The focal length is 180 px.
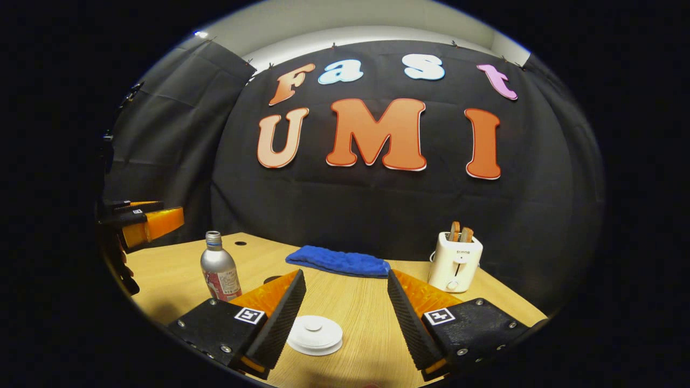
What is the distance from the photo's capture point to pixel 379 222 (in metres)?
0.61

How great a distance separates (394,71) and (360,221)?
0.75 metres

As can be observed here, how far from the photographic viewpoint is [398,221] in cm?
58.4

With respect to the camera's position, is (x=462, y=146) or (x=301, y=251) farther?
(x=301, y=251)

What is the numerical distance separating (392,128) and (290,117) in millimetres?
472

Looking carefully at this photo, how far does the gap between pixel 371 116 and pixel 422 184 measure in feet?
1.11

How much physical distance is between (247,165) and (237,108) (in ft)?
1.73

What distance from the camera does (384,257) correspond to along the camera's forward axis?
2.035 feet

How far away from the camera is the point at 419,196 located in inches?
21.66

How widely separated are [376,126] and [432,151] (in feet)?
0.73

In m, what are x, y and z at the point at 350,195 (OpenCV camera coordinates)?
(0.016, -0.010, 0.630)

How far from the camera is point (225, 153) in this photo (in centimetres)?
82.8

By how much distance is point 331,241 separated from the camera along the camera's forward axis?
0.67 m

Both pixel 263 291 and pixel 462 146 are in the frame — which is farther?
pixel 462 146

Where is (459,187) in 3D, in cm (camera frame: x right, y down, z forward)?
(38.1, -4.2, 49.2)

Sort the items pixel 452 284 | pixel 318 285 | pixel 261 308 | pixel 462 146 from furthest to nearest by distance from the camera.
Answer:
pixel 462 146 → pixel 318 285 → pixel 452 284 → pixel 261 308

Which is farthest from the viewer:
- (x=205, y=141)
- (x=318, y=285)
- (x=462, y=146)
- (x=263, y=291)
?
(x=205, y=141)

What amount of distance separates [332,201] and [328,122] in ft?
1.21

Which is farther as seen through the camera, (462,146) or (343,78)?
(343,78)

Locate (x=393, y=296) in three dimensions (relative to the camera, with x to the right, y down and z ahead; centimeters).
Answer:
(3.9, 9.0, 11.5)

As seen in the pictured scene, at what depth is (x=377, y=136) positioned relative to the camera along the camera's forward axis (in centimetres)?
57.2

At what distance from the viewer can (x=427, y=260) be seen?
0.57m

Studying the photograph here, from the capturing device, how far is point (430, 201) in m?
0.54
